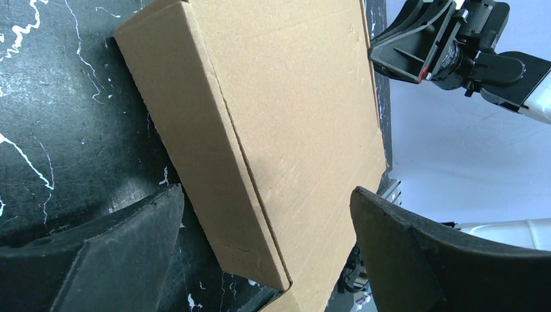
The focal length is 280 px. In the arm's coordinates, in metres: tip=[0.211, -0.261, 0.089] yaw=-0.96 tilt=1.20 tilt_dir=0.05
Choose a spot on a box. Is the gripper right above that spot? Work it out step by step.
Box: at (251, 69)
Going straight down, the gripper lands at: (252, 191)
Offset right in the picture: about -0.002 m
Offset up in the picture: about 0.066 m
Picture right, in the arm's axes = (cos(yaw), sin(yaw)) = (cos(-0.96), sin(-0.96)) = (0.574, -0.819)
Picture up, in the arm's axes = (-sin(yaw), cos(yaw)) = (0.819, 0.574)
Move = offset right * picture right + offset up * picture up = -0.002 * (0.574, -0.819) + 0.066 * (0.819, 0.574) = (0.053, 0.040) m
New position = tip + move = (0.211, -0.261) + (0.053, 0.040) = (0.264, -0.221) m
Distance to move = sqrt(0.053^2 + 0.040^2) = 0.066 m
Lined up (within 0.02 m)? 0.066 >= 0.02, so no
